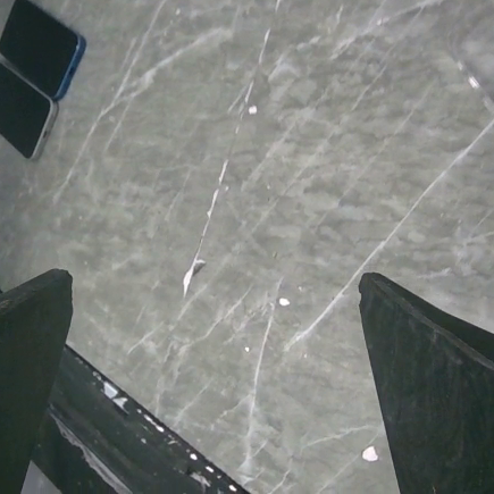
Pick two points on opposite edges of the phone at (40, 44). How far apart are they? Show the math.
True span ~ 7.3 cm
Endpoints: (21, 74), (57, 21)
Span in pixels = sqrt((57 - 21)**2 + (74 - 21)**2) = 64 px
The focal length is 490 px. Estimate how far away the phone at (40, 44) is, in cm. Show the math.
Depth = focal length * true span / span in pixels = 490 * 7.3 / 64 = 55.9 cm
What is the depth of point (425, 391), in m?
0.097
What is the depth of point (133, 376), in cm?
41.5
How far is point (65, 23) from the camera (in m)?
0.520
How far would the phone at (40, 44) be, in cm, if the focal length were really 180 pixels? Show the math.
Depth = focal length * true span / span in pixels = 180 * 7.3 / 64 = 20.5 cm
